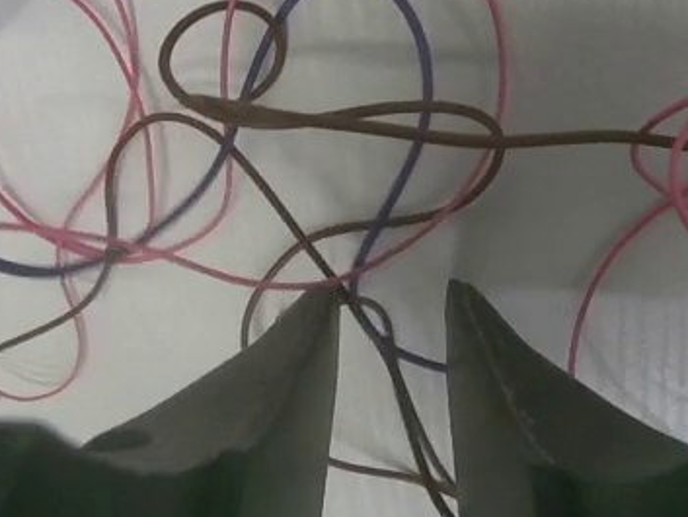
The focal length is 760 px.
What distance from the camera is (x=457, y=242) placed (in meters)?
0.161

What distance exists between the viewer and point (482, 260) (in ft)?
0.527

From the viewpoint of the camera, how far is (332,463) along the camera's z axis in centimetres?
20.5

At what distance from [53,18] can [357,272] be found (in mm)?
94

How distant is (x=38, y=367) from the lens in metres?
0.245

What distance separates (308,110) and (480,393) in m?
0.087

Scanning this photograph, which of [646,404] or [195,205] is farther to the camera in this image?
[195,205]

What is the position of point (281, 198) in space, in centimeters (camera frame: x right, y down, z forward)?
(-1.3, -1.5, 17.6)

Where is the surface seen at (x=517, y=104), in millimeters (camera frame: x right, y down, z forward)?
(33, -30, 142)

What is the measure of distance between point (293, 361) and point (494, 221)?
0.069 metres

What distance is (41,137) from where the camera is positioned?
202 mm

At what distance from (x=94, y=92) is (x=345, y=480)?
0.117 m

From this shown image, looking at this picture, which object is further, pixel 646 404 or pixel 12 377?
pixel 12 377

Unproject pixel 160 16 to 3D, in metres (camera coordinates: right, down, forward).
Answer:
(-0.040, -0.054, 0.169)

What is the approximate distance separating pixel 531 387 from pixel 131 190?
0.132 metres

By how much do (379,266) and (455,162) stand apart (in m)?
0.032

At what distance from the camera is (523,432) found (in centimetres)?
7.8

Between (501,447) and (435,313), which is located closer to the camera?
(501,447)

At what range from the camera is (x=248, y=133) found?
0.172 meters

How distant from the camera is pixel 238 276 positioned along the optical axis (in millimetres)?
192

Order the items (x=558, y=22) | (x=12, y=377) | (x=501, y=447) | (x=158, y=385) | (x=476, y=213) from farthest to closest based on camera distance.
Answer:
(x=12, y=377)
(x=158, y=385)
(x=476, y=213)
(x=558, y=22)
(x=501, y=447)

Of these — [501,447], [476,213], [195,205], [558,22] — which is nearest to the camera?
[501,447]

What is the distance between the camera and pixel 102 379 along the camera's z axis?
233mm
